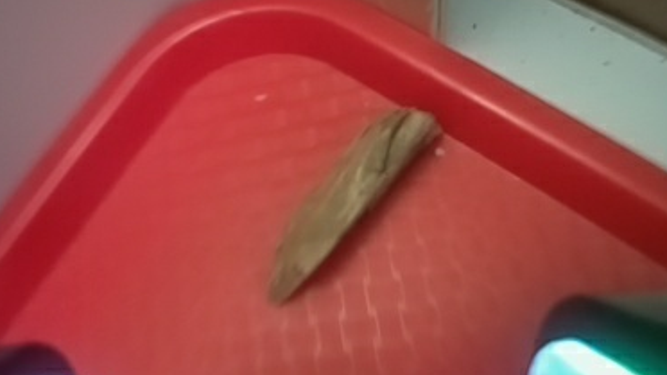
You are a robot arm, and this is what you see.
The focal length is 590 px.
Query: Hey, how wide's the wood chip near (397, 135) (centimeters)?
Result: 1.3 cm.
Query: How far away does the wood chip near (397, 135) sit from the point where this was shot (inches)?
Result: 6.2 in.
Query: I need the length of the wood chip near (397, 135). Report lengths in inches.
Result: 2.4 in.
